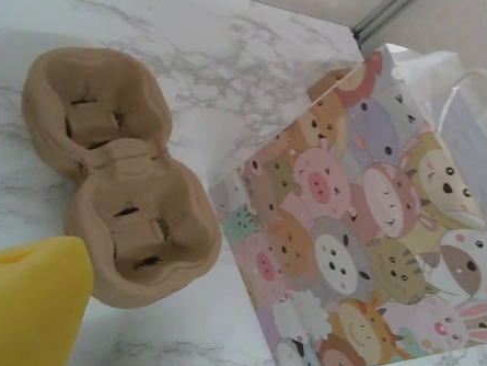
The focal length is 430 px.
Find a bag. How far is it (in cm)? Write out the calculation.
Location: (372, 260)
Edge pixels: (338, 83), (421, 356)
Span in pixels = √((421 - 338)² + (356 - 83)²) = 285 px
Physical span ≈ 20.9 cm
Depth = focal length · physical span / span in pixels = 430 · 20.9 / 285 = 31.5 cm
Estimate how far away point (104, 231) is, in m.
0.299
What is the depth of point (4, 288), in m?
0.070
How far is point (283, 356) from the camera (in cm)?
41.0
